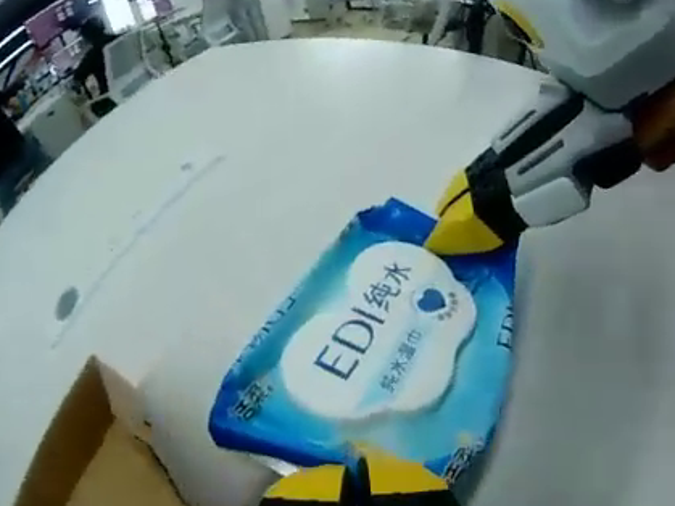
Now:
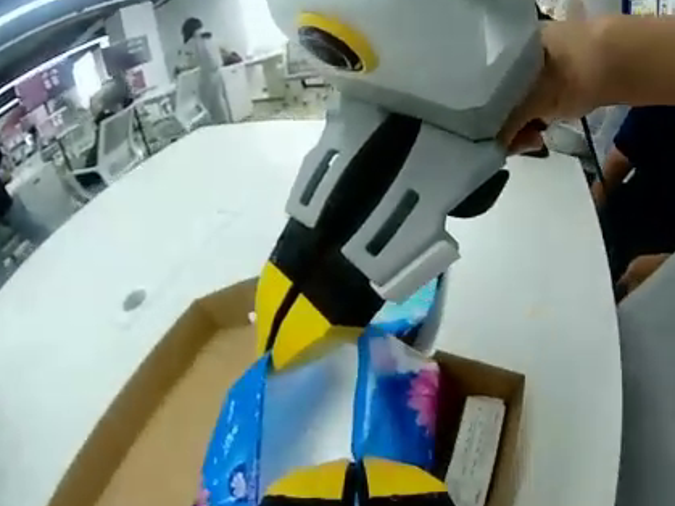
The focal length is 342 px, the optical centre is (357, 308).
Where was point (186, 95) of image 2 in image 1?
[214, 15]
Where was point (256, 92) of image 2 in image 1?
[297, 13]
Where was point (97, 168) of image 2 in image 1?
[109, 94]
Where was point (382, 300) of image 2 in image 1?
moved
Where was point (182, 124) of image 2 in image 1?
[210, 44]
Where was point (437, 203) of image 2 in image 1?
moved
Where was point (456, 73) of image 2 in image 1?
moved
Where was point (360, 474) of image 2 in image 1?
on the gripper
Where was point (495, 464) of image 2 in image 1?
out of view
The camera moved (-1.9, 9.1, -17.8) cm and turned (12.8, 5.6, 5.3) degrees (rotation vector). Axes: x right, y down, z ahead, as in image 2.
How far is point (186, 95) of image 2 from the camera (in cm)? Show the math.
In image 1: (214, 15)
Lens distortion: too large to triangulate
Depth by eye ≈ 232.1 cm
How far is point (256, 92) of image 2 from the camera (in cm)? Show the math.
In image 1: (297, 13)
Lens distortion: too large to triangulate
Depth by eye ≈ 385.1 cm
